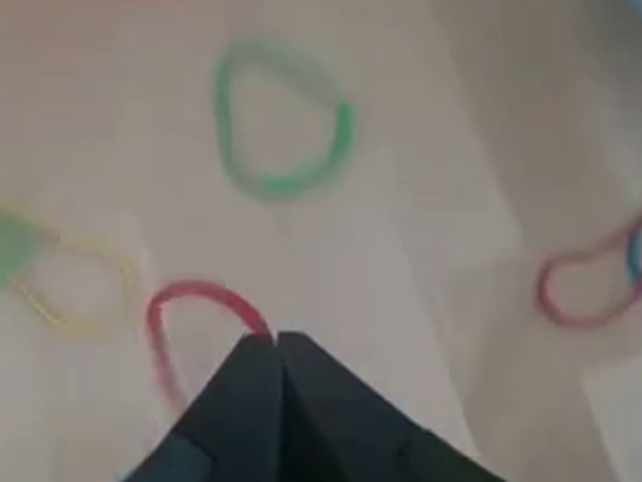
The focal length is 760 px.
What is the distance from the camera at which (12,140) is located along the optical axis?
0.834 ft

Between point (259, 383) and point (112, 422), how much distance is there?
16.7cm

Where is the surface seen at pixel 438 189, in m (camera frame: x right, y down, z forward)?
(0.043, -0.019, 0.300)

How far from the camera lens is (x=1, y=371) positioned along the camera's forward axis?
23.1 centimetres

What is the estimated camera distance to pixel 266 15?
11.84 inches

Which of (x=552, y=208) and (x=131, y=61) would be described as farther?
(x=552, y=208)

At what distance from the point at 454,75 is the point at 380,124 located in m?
0.041

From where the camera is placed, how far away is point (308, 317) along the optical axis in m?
0.269

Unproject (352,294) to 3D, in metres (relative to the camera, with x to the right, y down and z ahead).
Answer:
(0.010, 0.019, 0.276)

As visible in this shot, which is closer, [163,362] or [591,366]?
[163,362]

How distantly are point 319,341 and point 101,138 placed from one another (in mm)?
106

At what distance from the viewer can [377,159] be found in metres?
0.296

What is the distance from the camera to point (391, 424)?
0.081m

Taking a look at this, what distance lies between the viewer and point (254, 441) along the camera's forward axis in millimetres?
74

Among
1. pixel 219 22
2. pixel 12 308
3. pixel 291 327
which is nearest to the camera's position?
pixel 12 308

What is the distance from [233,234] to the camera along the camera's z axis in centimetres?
26.9

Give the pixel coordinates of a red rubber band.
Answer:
(198, 322)

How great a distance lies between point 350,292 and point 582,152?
0.386 feet
